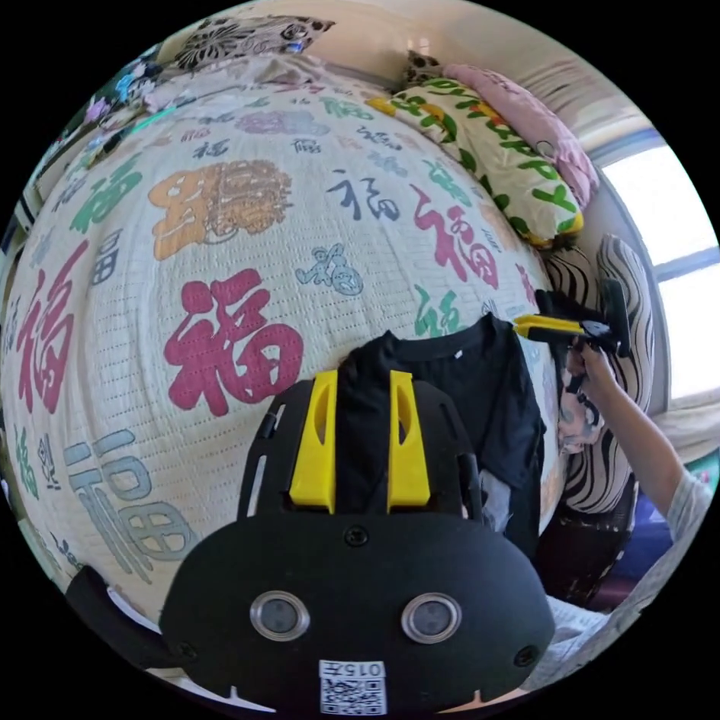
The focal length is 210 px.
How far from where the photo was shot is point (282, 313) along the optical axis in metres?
0.20

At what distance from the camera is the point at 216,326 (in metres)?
0.17

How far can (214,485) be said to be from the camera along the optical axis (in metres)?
0.14

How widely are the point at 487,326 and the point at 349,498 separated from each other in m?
0.33

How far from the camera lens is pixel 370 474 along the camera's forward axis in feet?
0.65

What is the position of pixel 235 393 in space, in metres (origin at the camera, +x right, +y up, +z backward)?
(-0.111, -0.029, -0.170)

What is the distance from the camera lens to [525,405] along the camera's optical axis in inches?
13.22

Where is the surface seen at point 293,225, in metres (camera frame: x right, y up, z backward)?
(-0.080, 0.162, -0.223)

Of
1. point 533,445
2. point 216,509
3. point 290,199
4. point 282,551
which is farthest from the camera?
point 533,445

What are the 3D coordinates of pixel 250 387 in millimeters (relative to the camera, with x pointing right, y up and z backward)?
(-98, -24, -177)

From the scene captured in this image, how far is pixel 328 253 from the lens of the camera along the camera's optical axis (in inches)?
9.19

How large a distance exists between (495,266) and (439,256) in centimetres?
20.1

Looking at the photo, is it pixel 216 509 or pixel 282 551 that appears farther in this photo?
pixel 216 509

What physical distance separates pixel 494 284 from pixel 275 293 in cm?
41.4

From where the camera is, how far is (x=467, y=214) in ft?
1.35

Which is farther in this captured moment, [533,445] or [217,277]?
[533,445]

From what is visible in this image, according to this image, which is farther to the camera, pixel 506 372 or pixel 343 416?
pixel 506 372

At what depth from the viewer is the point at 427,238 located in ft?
1.03

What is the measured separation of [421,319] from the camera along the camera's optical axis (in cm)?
26.8

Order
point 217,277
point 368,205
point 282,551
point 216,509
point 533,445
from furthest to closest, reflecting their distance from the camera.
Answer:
point 533,445
point 368,205
point 217,277
point 216,509
point 282,551

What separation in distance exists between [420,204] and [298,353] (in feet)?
1.17

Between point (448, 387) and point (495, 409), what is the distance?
11.2cm

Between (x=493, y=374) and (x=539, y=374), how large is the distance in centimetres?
26.0
